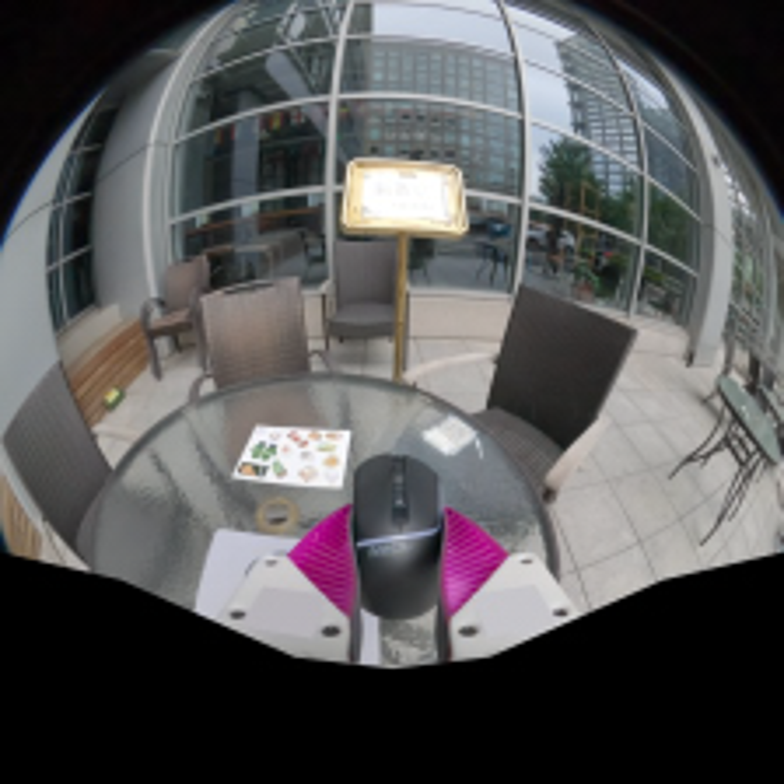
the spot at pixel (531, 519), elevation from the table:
0.0 cm
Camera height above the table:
41.9 cm
